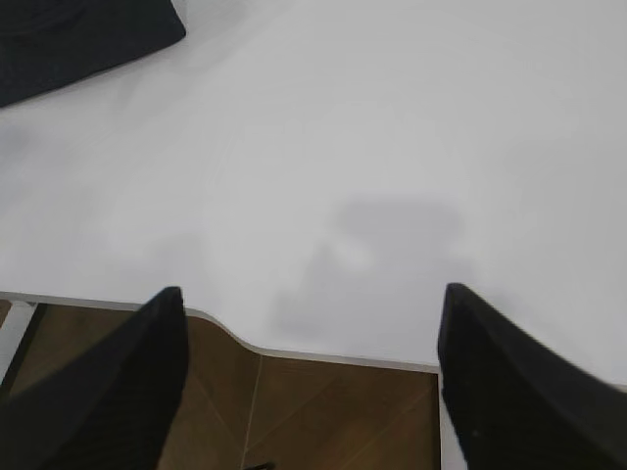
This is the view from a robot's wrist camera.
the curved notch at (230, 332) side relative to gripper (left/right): left
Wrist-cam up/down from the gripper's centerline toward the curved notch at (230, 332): down
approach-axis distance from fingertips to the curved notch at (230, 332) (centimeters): 19.1
